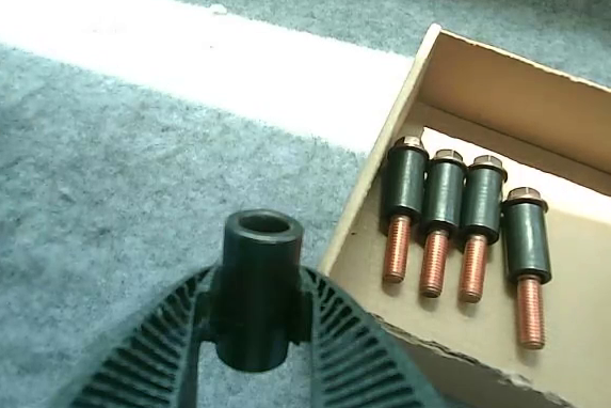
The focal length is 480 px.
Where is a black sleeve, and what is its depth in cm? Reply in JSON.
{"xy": [261, 251], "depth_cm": 10.7}
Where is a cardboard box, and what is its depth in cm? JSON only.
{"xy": [482, 91], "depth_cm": 25.6}
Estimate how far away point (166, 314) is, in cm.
10.3
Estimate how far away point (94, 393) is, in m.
0.081
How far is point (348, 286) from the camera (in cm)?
21.4
